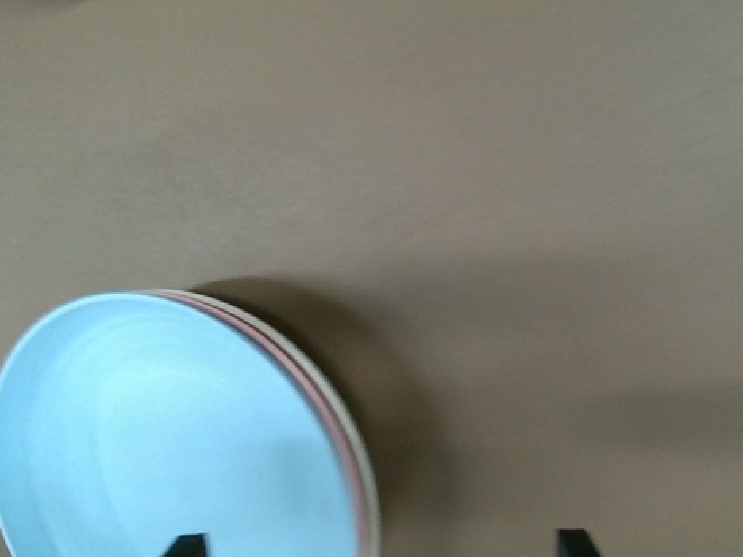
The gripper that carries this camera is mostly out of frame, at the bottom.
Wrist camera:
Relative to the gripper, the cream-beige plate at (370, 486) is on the left.
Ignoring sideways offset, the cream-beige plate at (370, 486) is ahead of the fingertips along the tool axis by 0.096 m.
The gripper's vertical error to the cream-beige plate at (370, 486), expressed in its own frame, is 0.022 m down.
